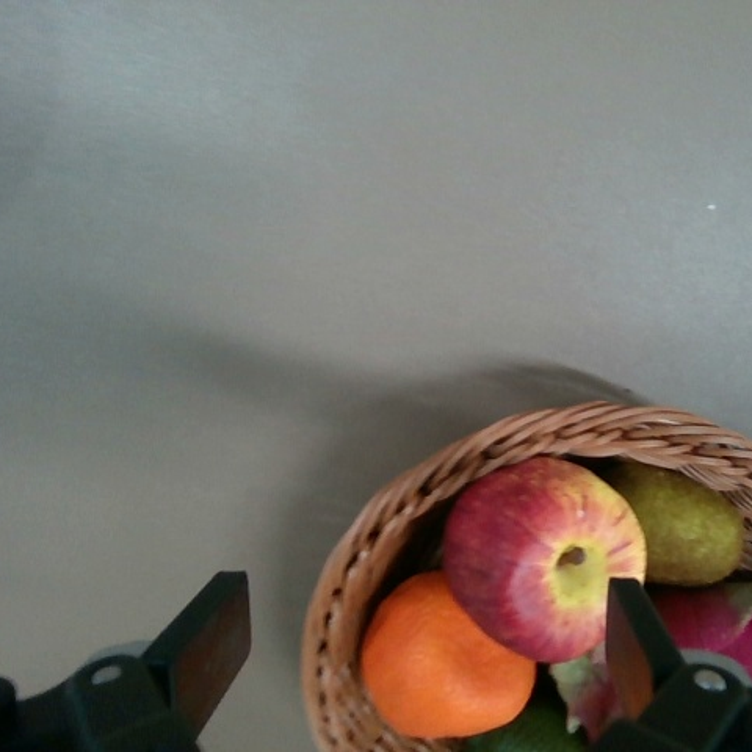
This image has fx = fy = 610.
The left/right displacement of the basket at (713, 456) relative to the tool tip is 11 centimetres right.
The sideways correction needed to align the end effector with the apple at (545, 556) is 4 centimetres right.
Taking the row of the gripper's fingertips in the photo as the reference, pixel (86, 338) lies above it.
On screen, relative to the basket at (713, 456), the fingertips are lower.
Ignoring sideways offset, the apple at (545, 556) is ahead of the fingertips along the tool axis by 4 centimetres.
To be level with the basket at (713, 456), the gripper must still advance 8 centimetres.
